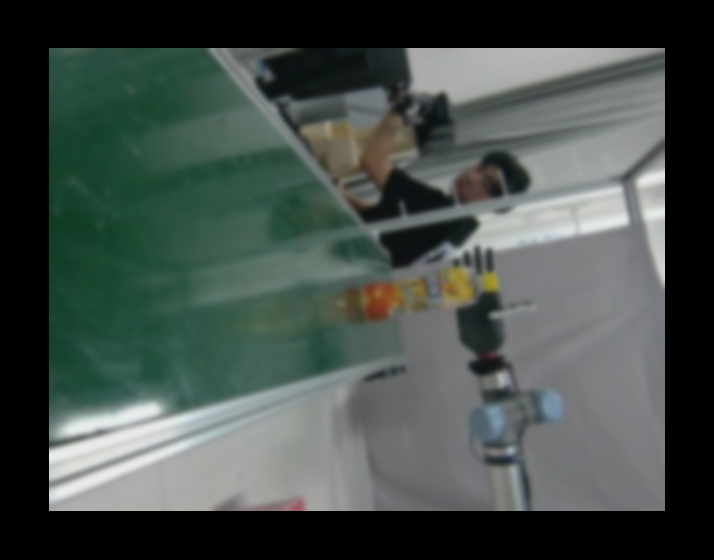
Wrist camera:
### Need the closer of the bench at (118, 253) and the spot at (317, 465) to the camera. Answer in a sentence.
I'd say the bench at (118, 253).

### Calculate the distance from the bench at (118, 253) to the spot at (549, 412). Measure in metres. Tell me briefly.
Best guess: 1.163 m.

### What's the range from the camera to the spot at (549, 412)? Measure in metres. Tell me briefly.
Approximately 1.219 m.

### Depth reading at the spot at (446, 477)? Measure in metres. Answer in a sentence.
Its depth is about 1.650 m.

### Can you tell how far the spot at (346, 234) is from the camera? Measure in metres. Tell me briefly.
About 0.875 m.

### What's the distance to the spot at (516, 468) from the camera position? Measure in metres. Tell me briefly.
Maybe 1.171 m.

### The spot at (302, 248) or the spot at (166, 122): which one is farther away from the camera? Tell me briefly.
Farther: the spot at (302, 248)

